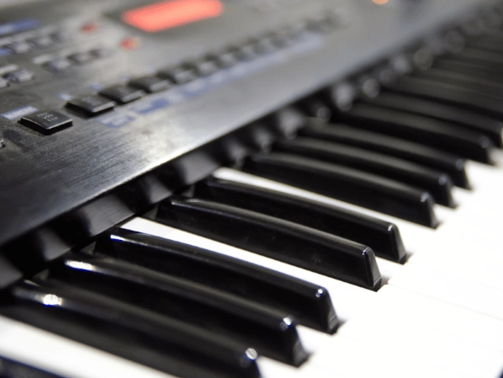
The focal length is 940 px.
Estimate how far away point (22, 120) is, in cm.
32.2
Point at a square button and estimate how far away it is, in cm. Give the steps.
Pixel: (46, 121)
Endpoints: (20, 120), (71, 122)
Size in pixels = sqrt((71 - 20)**2 + (122 - 120)**2) = 51 px
True size ~ 1.8 cm
Distance from the camera = focal length * true size / size in pixels = 940 * 1.8 / 51 = 33.2 cm
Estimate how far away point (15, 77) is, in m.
0.350
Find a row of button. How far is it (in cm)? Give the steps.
Pixel: (182, 74)
Endpoints: (68, 107), (303, 29)
Size in pixels = sqrt((303 - 68)**2 + (107 - 29)**2) = 248 px
True size ~ 10.0 cm
Distance from the camera = focal length * true size / size in pixels = 940 * 10.0 / 248 = 37.9 cm
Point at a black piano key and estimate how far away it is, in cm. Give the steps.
Pixel: (186, 303)
Endpoints: (55, 265), (304, 351)
Size in pixels = sqrt((304 - 55)**2 + (351 - 265)**2) = 263 px
True size ~ 7.9 cm
Distance from the camera = focal length * true size / size in pixels = 940 * 7.9 / 263 = 28.2 cm
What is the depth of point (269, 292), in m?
0.295
